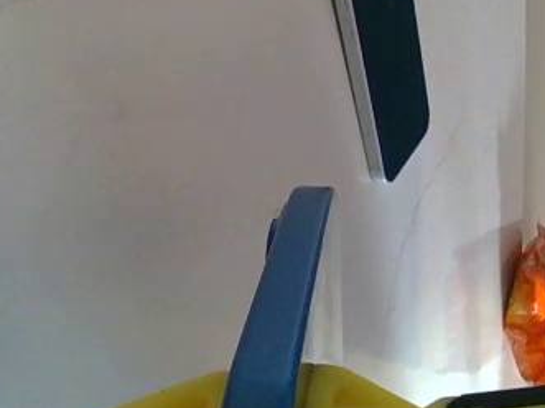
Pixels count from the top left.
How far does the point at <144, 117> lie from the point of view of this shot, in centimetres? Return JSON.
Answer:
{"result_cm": 19.2}
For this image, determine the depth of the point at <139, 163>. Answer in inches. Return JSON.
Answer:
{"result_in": 7.6}
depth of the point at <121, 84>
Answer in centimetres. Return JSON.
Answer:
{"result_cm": 18.4}
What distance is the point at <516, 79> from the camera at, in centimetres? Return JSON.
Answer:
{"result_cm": 56.1}
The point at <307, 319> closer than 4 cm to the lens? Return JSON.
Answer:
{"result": false}
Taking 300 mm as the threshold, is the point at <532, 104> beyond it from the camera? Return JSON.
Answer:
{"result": true}
